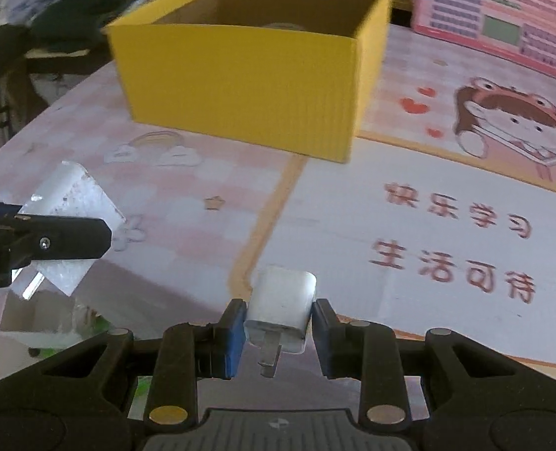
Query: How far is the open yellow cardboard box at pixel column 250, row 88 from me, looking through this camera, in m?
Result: Around 0.296 m.
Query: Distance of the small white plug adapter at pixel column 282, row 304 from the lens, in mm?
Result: Close to 133 mm.
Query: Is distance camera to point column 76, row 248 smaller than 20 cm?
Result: yes
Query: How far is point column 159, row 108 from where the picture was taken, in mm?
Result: 352 mm.
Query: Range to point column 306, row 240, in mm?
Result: I'd estimate 271 mm.
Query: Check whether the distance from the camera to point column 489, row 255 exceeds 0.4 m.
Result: no
